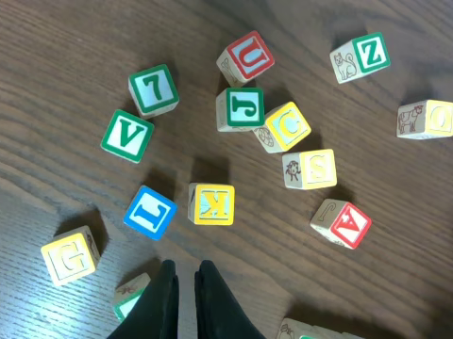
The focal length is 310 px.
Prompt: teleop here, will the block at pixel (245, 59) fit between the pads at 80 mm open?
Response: yes

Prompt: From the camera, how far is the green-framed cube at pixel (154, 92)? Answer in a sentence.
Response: I'd say 223 mm.

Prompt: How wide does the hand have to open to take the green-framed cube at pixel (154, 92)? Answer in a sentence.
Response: I'd say 31 mm.

